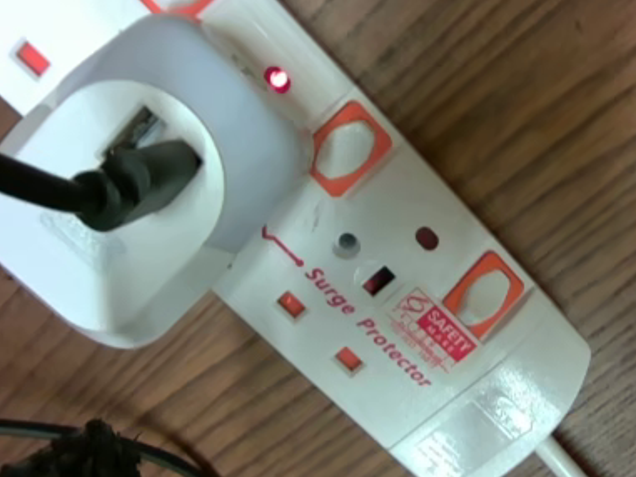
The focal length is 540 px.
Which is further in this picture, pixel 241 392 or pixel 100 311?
pixel 241 392

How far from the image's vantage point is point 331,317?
14.8 centimetres

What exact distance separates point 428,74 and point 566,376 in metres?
0.095

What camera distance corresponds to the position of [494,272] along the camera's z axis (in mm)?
142

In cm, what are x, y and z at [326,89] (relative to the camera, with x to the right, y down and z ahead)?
(0.3, -3.7, 13.6)

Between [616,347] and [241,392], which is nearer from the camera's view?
[616,347]

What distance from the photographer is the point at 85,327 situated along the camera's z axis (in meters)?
0.123

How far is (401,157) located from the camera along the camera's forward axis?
0.139 m

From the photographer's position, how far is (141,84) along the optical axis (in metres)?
0.104

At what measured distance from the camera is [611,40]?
14.3cm

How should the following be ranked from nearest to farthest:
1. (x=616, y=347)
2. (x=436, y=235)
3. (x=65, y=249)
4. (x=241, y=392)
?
(x=65, y=249)
(x=436, y=235)
(x=616, y=347)
(x=241, y=392)

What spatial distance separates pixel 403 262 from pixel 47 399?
5.36 inches

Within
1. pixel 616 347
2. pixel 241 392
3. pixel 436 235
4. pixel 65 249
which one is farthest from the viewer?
pixel 241 392

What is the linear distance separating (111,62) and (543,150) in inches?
4.47

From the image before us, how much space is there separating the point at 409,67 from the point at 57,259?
100mm

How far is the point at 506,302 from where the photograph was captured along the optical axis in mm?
142

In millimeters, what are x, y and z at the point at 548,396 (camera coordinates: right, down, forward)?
(66, 45, 145)

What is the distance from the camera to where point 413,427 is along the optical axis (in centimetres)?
15.2

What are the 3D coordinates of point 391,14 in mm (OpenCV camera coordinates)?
(21, -62, 149)

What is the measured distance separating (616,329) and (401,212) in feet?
0.285

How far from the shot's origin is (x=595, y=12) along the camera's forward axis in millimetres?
142

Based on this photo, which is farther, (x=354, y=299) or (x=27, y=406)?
(x=27, y=406)

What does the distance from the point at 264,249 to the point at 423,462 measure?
78mm
